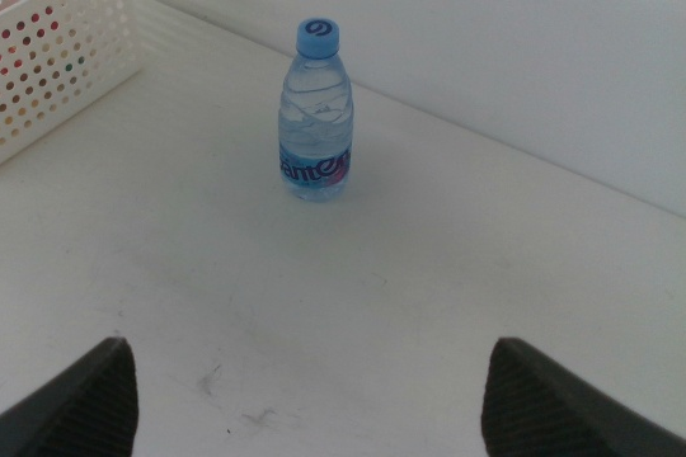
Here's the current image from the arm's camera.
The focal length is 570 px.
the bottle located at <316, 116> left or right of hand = right
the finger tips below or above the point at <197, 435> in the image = above
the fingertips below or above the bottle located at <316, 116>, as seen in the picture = below
